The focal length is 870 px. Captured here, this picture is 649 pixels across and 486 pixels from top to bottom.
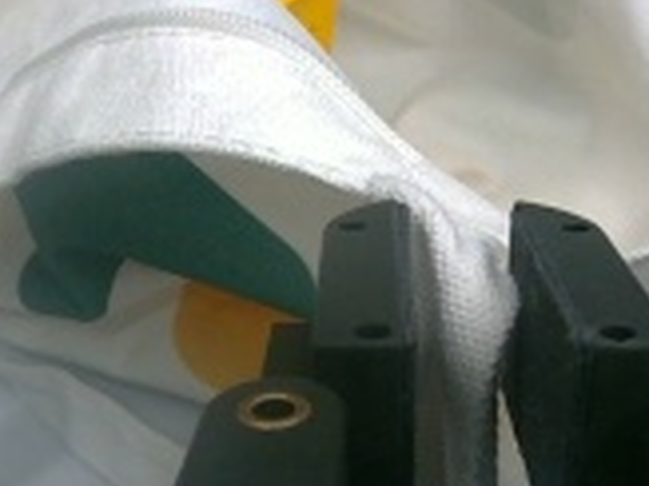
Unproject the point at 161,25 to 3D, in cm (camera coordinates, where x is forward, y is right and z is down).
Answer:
(16.1, -2.9, -3.9)

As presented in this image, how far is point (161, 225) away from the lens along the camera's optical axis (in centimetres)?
23.5

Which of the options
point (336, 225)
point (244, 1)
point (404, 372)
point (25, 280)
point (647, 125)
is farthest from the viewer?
point (25, 280)

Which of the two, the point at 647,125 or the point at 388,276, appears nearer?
the point at 388,276

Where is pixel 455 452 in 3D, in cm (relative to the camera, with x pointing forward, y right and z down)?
(10.4, 1.6, 2.6)

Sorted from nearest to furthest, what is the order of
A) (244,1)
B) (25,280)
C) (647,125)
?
(244,1), (647,125), (25,280)

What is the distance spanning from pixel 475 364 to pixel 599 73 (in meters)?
0.170

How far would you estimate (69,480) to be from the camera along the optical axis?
262 mm

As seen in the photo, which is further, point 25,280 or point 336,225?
point 25,280

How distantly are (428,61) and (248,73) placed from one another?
0.151 meters

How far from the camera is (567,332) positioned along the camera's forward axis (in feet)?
0.277

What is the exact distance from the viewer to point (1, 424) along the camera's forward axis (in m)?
0.275

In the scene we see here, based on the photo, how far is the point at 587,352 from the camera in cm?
8.0

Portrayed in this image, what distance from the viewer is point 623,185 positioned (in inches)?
9.64

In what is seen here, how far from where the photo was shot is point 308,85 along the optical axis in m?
0.144

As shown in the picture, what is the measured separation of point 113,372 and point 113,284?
30 millimetres

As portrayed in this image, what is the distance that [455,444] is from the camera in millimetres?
104

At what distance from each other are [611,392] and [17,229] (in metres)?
0.227

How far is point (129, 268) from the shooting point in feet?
0.841

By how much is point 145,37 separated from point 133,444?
0.145 m

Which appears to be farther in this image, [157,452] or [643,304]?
[157,452]

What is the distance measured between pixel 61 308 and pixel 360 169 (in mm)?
172

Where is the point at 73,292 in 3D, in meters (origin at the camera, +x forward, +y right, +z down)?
(0.267, -0.075, 0.015)
